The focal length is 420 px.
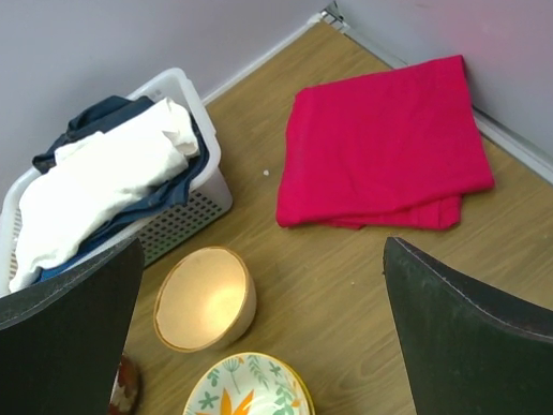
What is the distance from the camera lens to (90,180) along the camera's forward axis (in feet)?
1.75

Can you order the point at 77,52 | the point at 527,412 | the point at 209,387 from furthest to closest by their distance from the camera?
the point at 77,52 > the point at 209,387 > the point at 527,412

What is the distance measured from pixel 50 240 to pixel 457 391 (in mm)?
512

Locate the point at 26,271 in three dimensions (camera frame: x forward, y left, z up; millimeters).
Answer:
(504, 300, -77)

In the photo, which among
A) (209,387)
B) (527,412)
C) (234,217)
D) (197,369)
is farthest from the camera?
(234,217)

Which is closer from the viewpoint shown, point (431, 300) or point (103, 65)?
point (431, 300)

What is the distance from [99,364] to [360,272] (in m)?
0.35

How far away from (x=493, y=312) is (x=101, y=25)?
67.1 cm

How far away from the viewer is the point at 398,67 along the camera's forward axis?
62.8 cm

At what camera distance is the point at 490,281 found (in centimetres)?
38.1

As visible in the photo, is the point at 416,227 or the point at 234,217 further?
the point at 234,217

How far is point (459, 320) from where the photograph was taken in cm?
8.8

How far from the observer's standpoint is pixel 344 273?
0.45 m

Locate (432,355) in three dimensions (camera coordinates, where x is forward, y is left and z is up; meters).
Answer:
(0.103, -0.038, -0.036)

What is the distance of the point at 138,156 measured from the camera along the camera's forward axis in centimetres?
51.2

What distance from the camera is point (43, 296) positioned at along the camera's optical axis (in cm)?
9.5

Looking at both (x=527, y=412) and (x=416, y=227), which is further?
(x=416, y=227)

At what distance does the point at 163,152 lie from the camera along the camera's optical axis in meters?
0.48

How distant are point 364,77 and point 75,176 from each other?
40.9 cm

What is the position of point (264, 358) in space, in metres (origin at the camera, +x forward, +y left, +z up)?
(0.365, 0.011, -0.130)

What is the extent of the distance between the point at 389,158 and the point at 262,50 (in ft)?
1.25

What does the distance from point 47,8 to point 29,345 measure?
62.8cm

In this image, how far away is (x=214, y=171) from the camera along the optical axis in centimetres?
46.9
